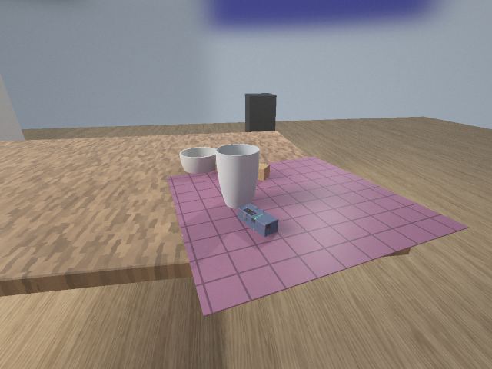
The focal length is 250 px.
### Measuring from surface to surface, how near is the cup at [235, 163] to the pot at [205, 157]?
14 cm

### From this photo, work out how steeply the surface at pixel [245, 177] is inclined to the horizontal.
86 degrees

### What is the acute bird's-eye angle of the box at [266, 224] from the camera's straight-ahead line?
38 degrees

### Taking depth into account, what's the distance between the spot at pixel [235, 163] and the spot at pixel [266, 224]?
11 cm

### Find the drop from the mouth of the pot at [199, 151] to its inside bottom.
4 cm

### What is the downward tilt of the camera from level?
24 degrees

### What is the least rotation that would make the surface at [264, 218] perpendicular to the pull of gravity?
1 degree

